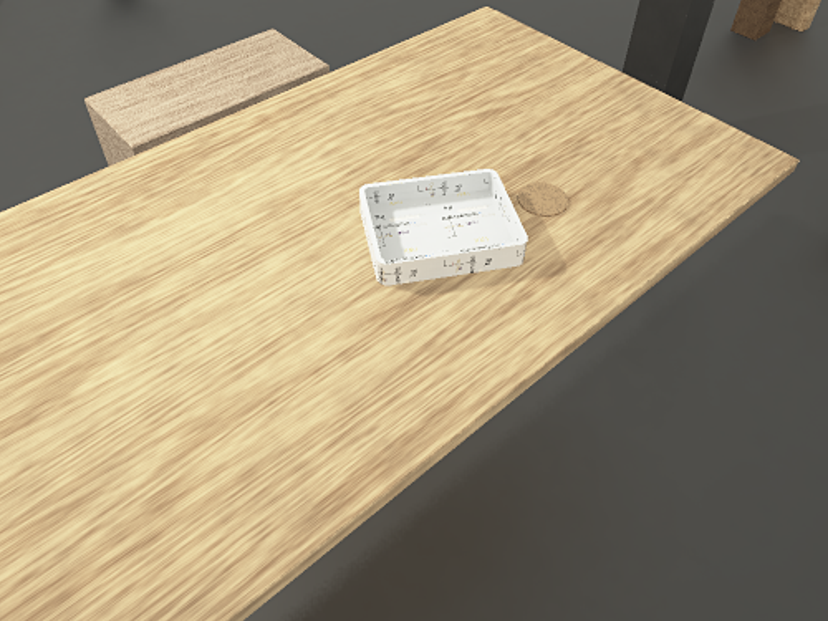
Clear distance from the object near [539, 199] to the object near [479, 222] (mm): 34
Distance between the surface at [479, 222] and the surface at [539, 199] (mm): 127
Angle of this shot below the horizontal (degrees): 50
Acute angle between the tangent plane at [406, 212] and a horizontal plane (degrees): 0
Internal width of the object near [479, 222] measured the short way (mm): 175
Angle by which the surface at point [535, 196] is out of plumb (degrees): 90
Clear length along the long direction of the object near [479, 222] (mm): 224
